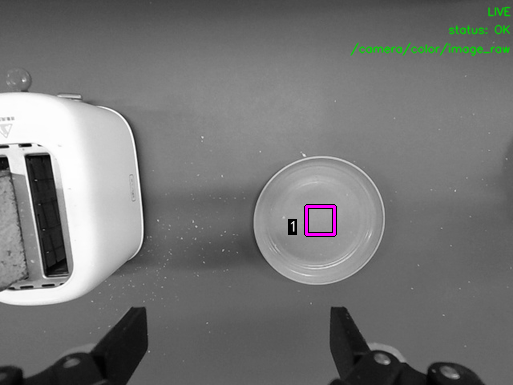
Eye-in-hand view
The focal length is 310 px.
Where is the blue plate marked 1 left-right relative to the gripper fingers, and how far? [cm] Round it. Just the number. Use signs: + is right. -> 10
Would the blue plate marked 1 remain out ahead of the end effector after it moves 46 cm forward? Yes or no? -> No
